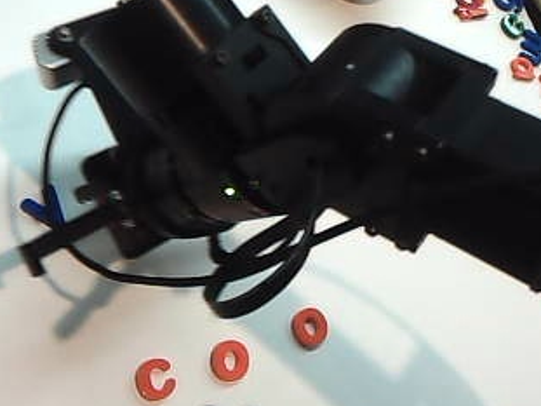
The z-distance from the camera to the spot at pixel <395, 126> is 265 mm.
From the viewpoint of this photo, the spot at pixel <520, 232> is 263 mm away.
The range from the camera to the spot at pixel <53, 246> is 397 mm.
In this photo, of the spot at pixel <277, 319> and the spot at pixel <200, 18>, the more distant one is the spot at pixel <277, 319>.
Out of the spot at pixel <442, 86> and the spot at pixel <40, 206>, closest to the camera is the spot at pixel <442, 86>.
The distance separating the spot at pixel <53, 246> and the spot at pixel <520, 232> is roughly 233 mm.
